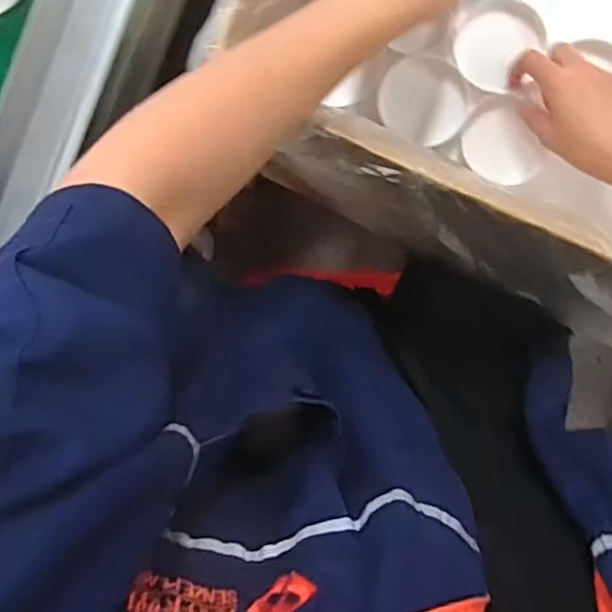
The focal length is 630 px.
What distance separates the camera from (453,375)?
0.490 metres

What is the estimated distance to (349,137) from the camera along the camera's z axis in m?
0.386

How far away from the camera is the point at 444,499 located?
0.299 meters

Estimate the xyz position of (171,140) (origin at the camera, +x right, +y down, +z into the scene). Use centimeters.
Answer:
(-6.5, -8.3, 30.9)

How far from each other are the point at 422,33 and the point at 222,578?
43.6 centimetres

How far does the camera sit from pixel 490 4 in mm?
487

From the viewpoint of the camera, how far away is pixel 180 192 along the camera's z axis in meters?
0.317

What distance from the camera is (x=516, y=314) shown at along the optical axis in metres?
0.538

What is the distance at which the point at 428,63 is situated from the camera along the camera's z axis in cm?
51.8

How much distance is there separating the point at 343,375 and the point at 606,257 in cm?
17.8

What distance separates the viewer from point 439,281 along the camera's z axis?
1.999 ft

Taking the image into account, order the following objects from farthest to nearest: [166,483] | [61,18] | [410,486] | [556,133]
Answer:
[556,133] → [61,18] → [410,486] → [166,483]

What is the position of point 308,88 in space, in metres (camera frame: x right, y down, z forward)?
(0.003, -0.128, 0.355)

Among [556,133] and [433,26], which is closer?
[556,133]

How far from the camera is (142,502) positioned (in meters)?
0.224

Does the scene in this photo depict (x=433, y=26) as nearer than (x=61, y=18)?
No

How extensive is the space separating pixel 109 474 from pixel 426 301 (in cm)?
41.7

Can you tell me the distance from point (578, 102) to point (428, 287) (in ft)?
0.743

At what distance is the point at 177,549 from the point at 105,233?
131 mm

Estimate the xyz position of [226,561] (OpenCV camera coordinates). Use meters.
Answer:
(-0.030, 0.100, 0.275)

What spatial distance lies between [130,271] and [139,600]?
118 mm

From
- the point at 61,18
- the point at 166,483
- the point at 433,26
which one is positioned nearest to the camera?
the point at 166,483

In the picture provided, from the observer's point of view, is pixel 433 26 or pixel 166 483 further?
pixel 433 26
